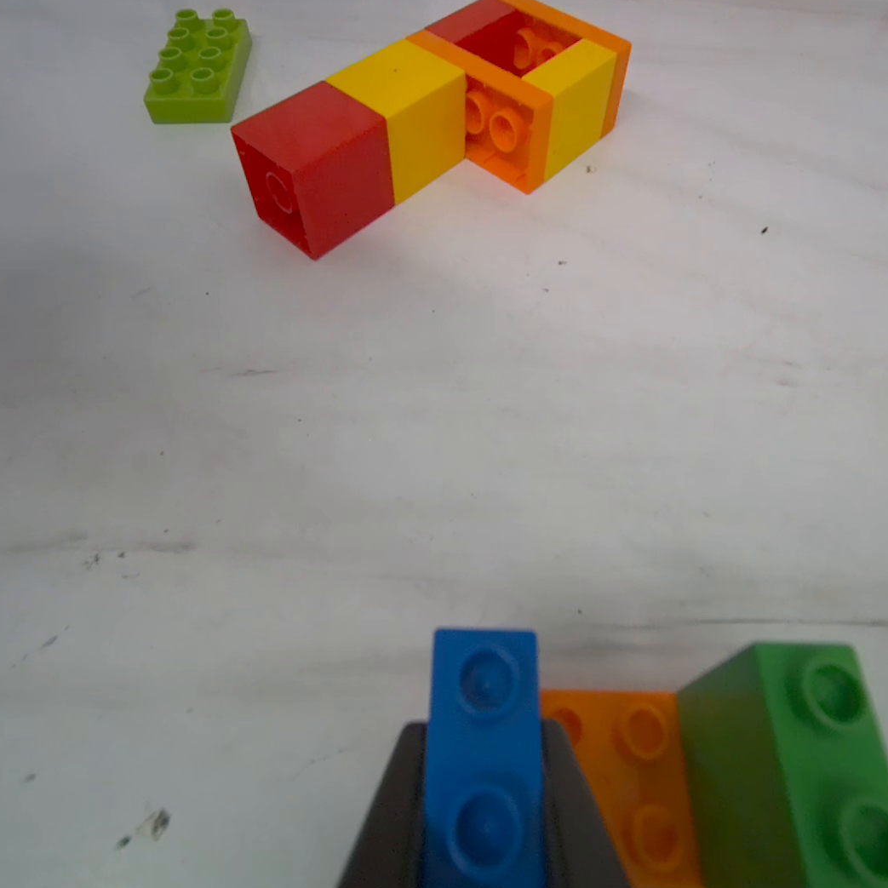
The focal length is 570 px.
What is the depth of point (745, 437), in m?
0.163
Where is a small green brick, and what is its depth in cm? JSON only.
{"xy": [193, 87], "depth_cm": 22.9}
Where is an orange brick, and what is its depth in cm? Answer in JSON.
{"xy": [619, 725], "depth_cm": 10.5}
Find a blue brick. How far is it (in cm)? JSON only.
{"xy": [483, 753], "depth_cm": 7.7}
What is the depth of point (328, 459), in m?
0.155
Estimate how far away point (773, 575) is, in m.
0.142
